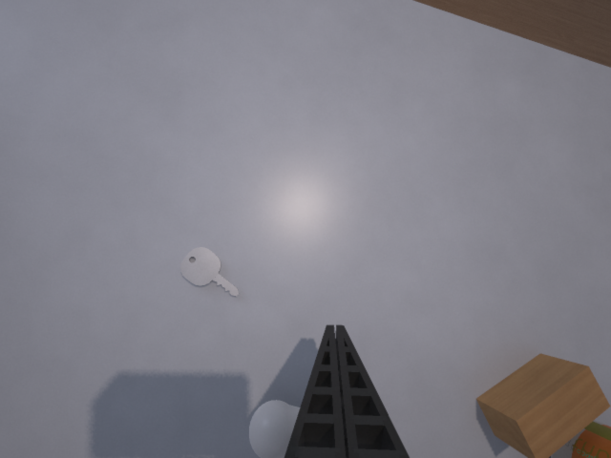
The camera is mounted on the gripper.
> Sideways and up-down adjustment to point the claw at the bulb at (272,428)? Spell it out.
Left three centimetres / down four centimetres.
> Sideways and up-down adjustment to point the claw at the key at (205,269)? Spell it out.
Left eight centimetres / up one centimetre.
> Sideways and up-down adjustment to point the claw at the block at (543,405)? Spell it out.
Right thirteen centimetres / down six centimetres.
